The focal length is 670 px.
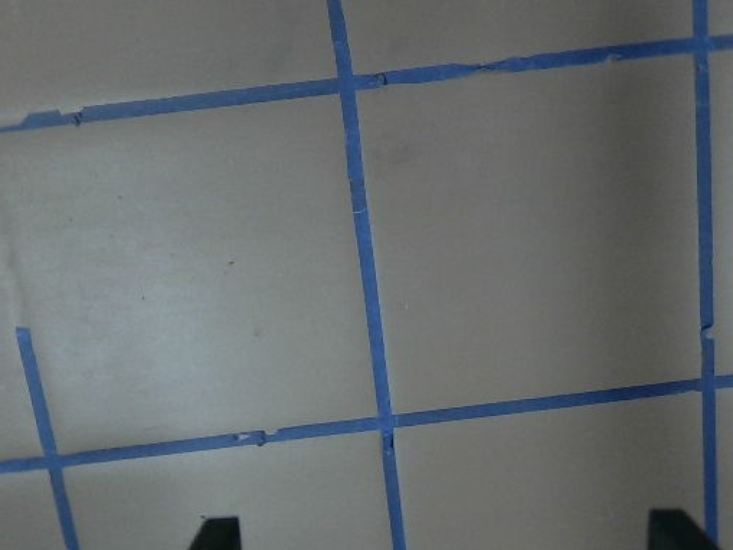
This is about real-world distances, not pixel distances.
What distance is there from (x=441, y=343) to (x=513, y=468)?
114 mm

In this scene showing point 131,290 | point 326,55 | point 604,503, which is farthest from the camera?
point 604,503

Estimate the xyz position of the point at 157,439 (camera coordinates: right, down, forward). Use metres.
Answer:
(-0.154, 0.122, 0.497)

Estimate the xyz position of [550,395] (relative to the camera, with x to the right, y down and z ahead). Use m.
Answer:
(0.137, 0.089, 0.491)

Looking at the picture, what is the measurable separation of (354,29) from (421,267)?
0.540 feet

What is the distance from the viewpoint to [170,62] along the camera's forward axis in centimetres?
44.6

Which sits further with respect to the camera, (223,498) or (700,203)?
(223,498)

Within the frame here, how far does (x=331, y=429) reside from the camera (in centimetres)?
49.6

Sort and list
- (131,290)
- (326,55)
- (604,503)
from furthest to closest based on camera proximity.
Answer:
(604,503) > (131,290) > (326,55)

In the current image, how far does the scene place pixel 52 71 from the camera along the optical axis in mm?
447

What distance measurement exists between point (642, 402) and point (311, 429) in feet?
0.812

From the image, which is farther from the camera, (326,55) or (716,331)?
(716,331)

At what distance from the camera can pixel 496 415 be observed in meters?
0.494

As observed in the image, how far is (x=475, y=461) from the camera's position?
1.642ft

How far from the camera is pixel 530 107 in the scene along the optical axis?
45.1 cm

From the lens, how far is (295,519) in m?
0.510

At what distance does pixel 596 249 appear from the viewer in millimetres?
470

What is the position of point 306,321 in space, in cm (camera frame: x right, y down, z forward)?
(-4.3, 3.4, 48.1)

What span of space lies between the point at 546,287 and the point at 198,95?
0.273 meters

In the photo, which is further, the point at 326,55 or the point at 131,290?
the point at 131,290

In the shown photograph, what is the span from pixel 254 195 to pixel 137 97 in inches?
3.87

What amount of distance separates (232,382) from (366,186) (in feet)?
0.564

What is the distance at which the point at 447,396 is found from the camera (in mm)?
492
